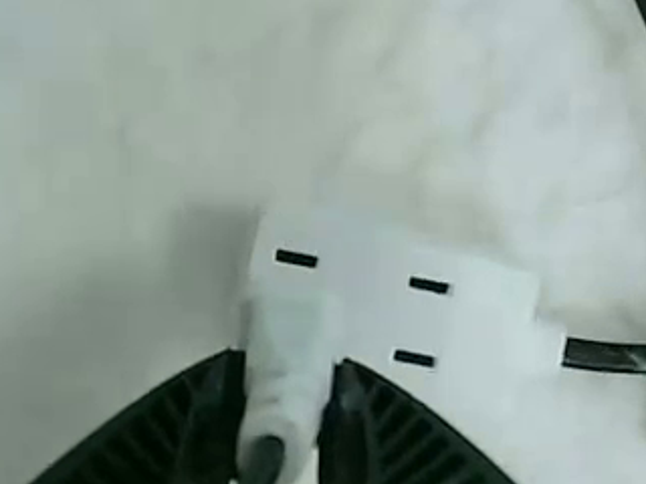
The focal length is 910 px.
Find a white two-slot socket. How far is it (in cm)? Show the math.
Location: (439, 315)
Edge pixels: (254, 256), (556, 369)
Size in the image = √((556 − 254)² + (369 − 256)²) = 322 px
Actual size ≈ 5.7 cm
Depth = focal length × actual size ÷ size in the image = 910 × 5.7 ÷ 322 = 16.1 cm
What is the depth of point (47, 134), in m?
0.166
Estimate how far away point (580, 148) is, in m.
0.166
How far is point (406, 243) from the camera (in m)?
0.154
